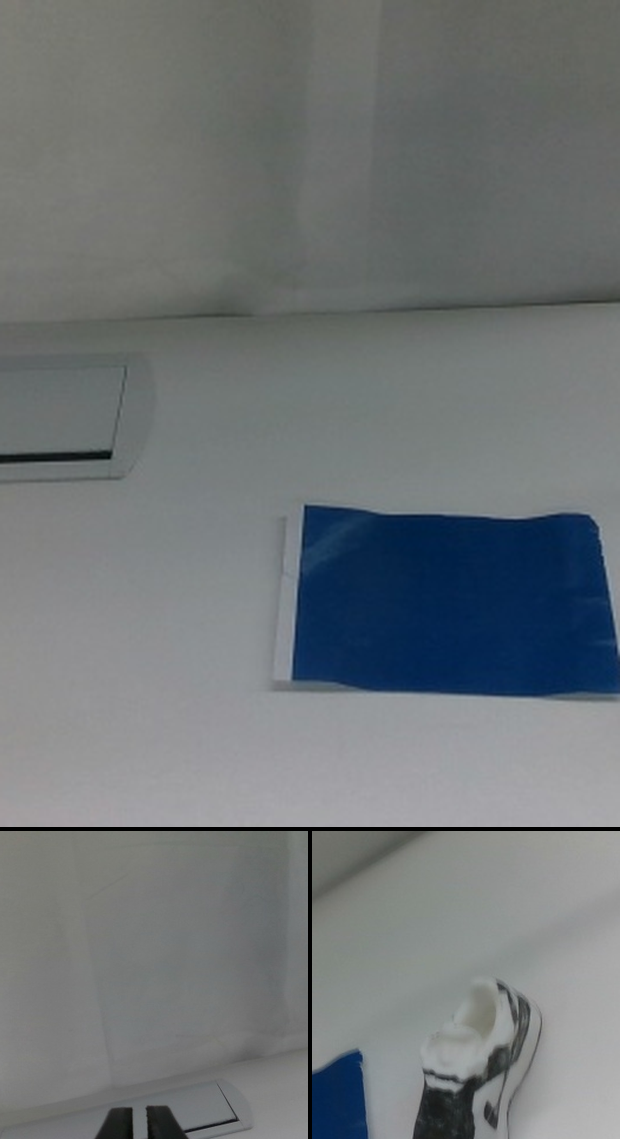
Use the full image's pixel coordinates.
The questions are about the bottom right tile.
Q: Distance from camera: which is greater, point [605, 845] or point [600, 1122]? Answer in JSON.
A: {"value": "point [605, 845]"}
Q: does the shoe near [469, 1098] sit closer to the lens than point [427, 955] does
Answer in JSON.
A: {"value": true}
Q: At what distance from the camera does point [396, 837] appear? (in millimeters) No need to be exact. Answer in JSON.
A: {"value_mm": 543}
